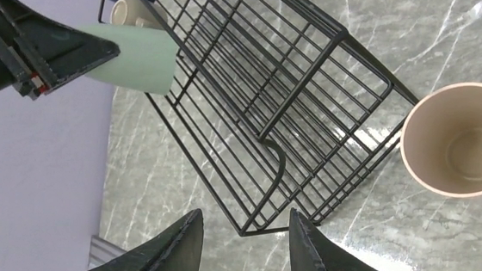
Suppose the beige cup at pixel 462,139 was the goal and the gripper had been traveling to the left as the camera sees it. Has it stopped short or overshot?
overshot

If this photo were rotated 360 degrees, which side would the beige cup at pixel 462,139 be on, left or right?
right

